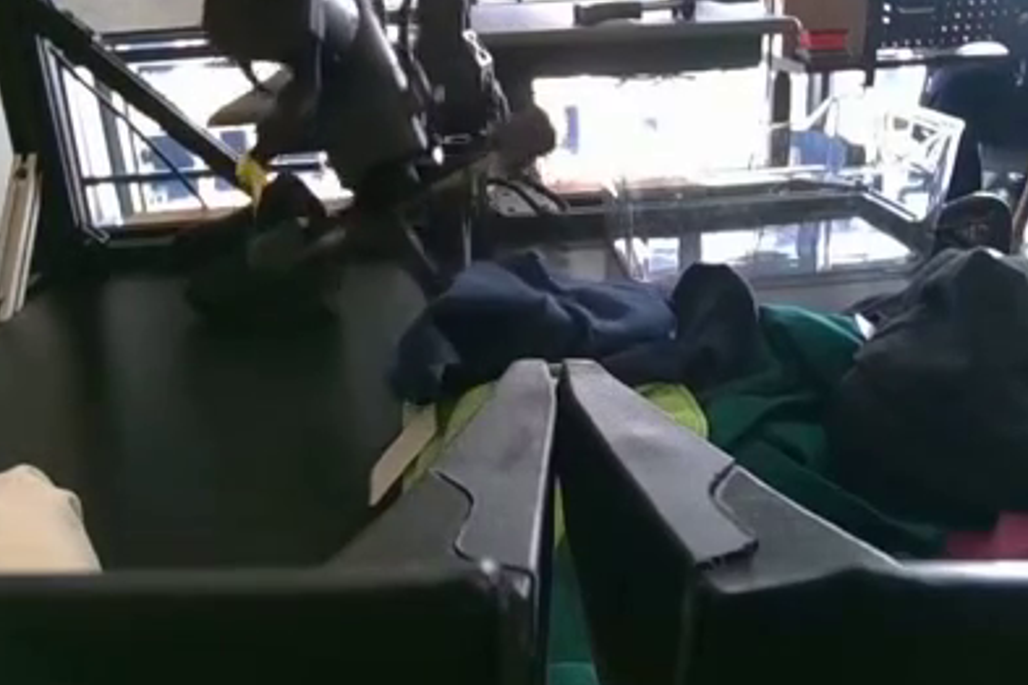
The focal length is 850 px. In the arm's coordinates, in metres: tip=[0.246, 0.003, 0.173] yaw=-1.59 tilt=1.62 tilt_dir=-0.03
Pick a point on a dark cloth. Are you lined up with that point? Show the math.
Dark cloth: at (984, 422)
Where the gripper would land if it went straight down: below the picture
Gap right in the picture ≈ 0.176 m
Gap up in the picture ≈ 0.188 m
Picture right, in the arm's axes = (cos(yaw), sin(yaw)) = (cos(-1.59), sin(-1.59)) = (-0.019, -1.000)
Picture up, in the arm's axes = (-sin(yaw), cos(yaw)) = (1.000, -0.019)
Move = gap right × picture right + gap up × picture up = 0.176 × (-0.019, -1.000) + 0.188 × (1.000, -0.019) = (0.185, -0.180) m
Target = tip + move = (0.246, 0.003) + (0.185, -0.180) = (0.431, -0.177) m
Length of the move = √(0.185² + (-0.180)²) = 0.258 m
Lined up (within 0.02 m)? 0.258 ≥ 0.02, so no
